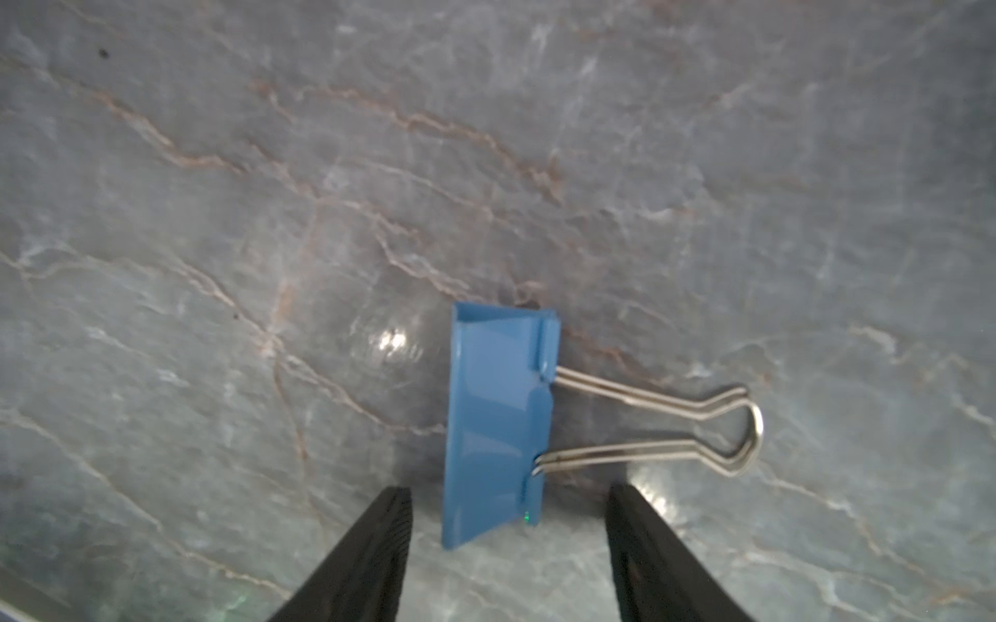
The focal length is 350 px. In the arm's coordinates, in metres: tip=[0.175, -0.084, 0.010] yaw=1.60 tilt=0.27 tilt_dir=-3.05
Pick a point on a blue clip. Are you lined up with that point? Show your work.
Blue clip: at (496, 420)
Where the gripper would land: (501, 503)
Error right in the picture ≈ 0.000 m
Error up in the picture ≈ 0.027 m
Picture right, in the arm's axes = (cos(yaw), sin(yaw)) = (cos(1.60), sin(1.60)) = (-0.029, 1.000)
Picture up, in the arm's axes = (-sin(yaw), cos(yaw)) = (-1.000, -0.029)
Move = error right * picture right + error up * picture up = 0.000 * (-0.029, 1.000) + 0.027 * (-1.000, -0.029) = (-0.027, -0.001) m
New position = tip + move = (0.175, -0.084) + (-0.027, -0.001) = (0.148, -0.085) m
Distance to move = sqrt((-0.027)^2 + (-0.001)^2) = 0.027 m
Lined up (within 0.02 m)? 0.027 >= 0.02, so no
